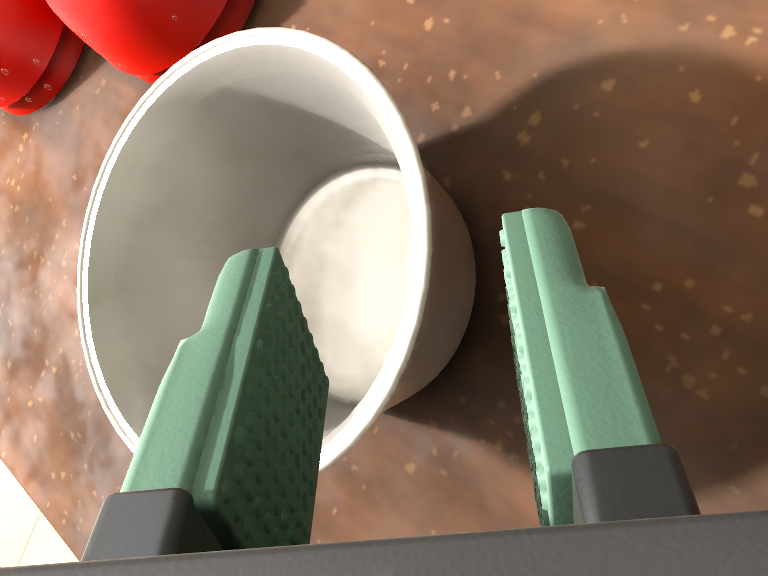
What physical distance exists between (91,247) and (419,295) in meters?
0.127

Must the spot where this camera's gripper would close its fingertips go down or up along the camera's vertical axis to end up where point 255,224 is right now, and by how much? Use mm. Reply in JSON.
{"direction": "up", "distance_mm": 29}

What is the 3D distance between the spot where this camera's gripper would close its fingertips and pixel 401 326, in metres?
0.031

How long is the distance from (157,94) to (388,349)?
116 mm

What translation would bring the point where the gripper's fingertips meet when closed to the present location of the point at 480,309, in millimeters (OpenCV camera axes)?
(29, 4, 102)

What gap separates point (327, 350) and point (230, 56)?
113 millimetres

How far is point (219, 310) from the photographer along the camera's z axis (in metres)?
0.110

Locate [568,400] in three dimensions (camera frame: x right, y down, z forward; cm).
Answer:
(2.2, 1.4, 8.2)

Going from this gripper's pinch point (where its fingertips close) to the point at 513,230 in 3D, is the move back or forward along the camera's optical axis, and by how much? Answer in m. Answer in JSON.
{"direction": "back", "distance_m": 0.020}

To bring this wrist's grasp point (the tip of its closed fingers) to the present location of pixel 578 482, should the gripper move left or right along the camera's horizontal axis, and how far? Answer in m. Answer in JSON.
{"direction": "right", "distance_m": 0.017}

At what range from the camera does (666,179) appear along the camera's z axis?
20.5cm

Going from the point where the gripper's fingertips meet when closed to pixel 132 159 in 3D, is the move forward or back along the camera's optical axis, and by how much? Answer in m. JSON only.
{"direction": "forward", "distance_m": 0.094}

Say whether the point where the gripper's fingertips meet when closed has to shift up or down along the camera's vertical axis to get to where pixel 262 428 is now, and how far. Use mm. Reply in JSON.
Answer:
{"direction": "down", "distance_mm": 17}

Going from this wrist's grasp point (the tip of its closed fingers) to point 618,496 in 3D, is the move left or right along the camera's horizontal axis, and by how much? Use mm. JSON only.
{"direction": "right", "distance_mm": 20}

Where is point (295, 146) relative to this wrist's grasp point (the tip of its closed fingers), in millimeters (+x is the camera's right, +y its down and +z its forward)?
(-36, -55, 115)

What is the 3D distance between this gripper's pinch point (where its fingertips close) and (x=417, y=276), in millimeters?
30

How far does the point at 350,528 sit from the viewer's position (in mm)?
252

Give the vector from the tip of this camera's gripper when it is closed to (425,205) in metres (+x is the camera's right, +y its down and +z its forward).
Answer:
(0.006, -0.023, 0.029)

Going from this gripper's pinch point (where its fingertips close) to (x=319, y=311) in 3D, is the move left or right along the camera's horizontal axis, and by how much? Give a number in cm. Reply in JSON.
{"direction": "left", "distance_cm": 2.9}

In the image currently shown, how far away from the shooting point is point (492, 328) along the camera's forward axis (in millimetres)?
230
